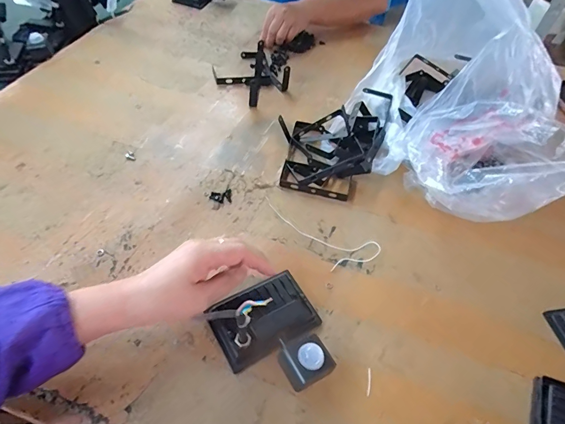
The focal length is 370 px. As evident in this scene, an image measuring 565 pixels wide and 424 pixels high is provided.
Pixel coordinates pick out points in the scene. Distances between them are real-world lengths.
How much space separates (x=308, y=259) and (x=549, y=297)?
0.324m

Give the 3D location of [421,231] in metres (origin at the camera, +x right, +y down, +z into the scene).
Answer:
(0.192, 0.027, 0.513)

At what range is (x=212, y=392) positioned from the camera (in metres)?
0.361

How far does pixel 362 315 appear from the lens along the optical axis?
16.65 inches

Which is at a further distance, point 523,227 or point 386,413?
point 523,227

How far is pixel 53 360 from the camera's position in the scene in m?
0.291

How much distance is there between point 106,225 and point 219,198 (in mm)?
149

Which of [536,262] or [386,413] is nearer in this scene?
[386,413]

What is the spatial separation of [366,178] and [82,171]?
1.359ft

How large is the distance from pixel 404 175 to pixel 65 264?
0.472 metres

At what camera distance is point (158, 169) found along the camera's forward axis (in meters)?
0.544

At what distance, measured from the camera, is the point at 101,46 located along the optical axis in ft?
2.515

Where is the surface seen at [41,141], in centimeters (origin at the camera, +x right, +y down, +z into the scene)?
(-35.4, -10.3, 54.7)

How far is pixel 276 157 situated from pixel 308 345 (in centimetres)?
32.1

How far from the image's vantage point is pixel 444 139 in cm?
54.0

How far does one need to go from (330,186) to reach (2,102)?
55.3 centimetres

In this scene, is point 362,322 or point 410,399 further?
point 362,322

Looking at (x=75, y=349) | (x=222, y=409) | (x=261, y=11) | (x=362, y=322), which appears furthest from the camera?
(x=261, y=11)

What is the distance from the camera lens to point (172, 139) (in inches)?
23.21

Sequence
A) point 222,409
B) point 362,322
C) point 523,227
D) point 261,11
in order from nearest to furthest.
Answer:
point 222,409 < point 362,322 < point 523,227 < point 261,11

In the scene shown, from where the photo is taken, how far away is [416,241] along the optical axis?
0.500 m

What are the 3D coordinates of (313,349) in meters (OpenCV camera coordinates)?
(0.028, 0.124, 0.334)

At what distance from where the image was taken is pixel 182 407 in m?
0.351
